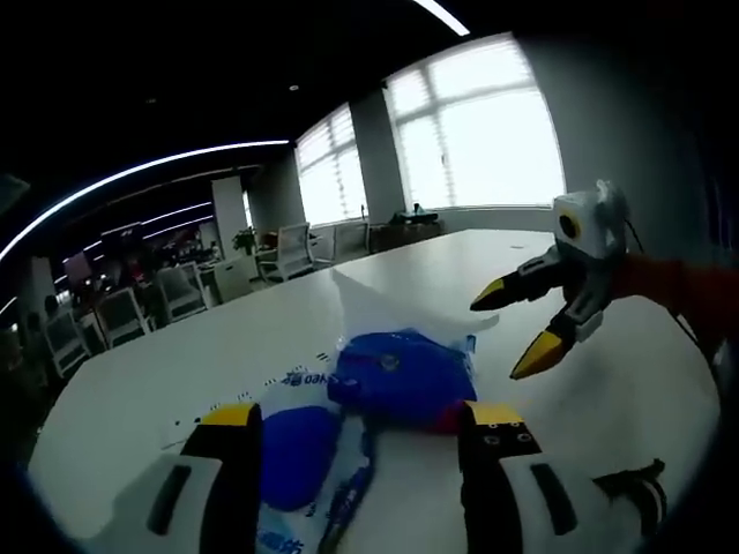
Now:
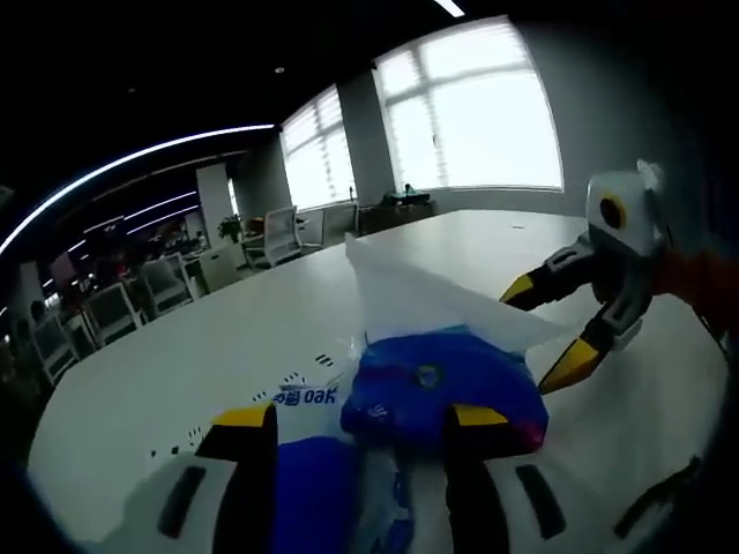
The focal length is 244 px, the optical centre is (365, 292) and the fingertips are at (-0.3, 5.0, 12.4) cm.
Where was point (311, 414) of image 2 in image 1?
[308, 391]
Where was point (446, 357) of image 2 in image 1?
[402, 349]
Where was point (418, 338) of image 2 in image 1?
[383, 335]
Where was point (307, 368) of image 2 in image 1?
[309, 362]
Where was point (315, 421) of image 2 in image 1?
[311, 396]
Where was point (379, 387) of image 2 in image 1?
[354, 368]
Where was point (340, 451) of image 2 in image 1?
[326, 418]
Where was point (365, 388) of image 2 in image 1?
[345, 369]
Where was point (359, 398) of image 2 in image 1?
[340, 375]
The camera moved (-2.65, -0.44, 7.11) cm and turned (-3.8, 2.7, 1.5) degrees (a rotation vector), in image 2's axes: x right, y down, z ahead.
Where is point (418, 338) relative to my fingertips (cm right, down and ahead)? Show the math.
In image 1: (383, 335)
Lens distortion: small
Without the rotation = (383, 335) rotated by (3.8, -2.7, -1.5) degrees = (372, 318)
Shift in x = 372 - 418 = -46 px
Pixels from centre = 372 - 365 = 7 px
Depth = (focal length · move right - pixels from centre · move ahead) / shift = (244 · (-2.65) - 7 · 7.11) / (-46) = (-646.6 - 49.77) / (-46) = -696.37 / (-46) = 15.1 cm
Right of the camera ≈ 3.4 cm
Down from the camera ≈ 3.0 cm
From the fingertips = (right, down, depth) - fingertips = (3.4, 3.0, 15.1) - (-0.3, 5.0, 12.4) = (3.7, -2.0, 2.7) cm
Between the fingers? no
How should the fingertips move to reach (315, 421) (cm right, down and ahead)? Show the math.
In image 1: (311, 396)
Lens distortion: too large to triangulate
Depth ≈ 16.3 cm
Right of the camera ≈ -3.7 cm
Down from the camera ≈ 9.8 cm
From the fingertips = (right, down, depth) - fingertips = (-3.7, 9.8, 16.3) - (-0.3, 5.0, 12.4) = (-3.4, 4.8, 3.9) cm
Between the fingers? no
